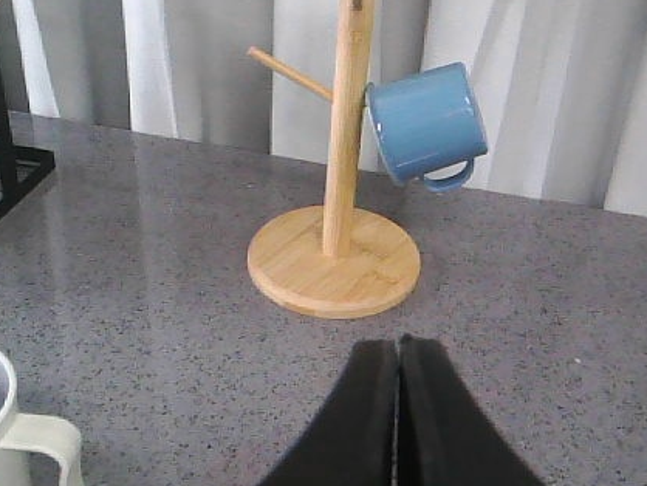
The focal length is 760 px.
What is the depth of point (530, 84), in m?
0.65
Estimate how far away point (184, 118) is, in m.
0.72
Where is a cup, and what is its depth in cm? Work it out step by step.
Location: (424, 113)
Opposite edges: (377, 146), (480, 118)
Size in pixels = √((480 − 377)² + (146 − 118)²) = 107 px
True size ≈ 6.9 cm
Distance from the camera = focal length × true size / size in pixels = 760 × 6.9 / 107 = 49.0 cm
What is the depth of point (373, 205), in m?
0.67
